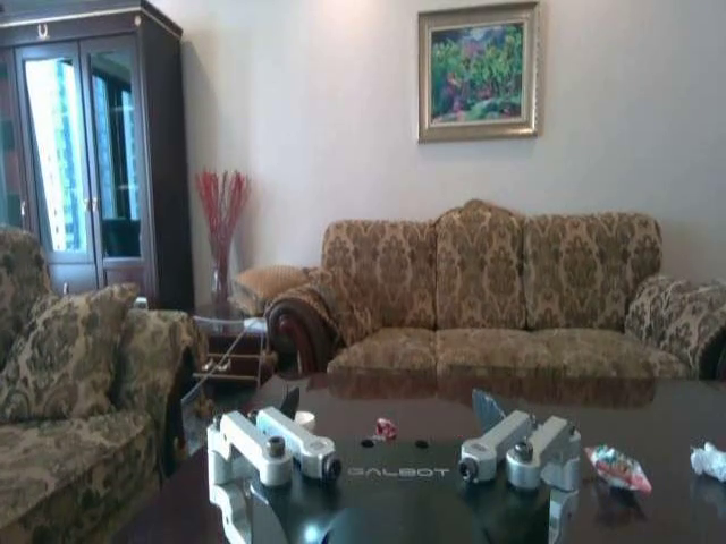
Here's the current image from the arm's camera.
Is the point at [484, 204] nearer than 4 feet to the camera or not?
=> Nope.
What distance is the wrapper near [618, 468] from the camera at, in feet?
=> 2.3
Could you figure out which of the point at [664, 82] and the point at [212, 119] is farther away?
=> point at [212, 119]
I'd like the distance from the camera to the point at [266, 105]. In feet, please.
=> 8.8
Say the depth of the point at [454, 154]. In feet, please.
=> 8.3
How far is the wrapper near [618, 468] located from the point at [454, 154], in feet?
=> 6.7
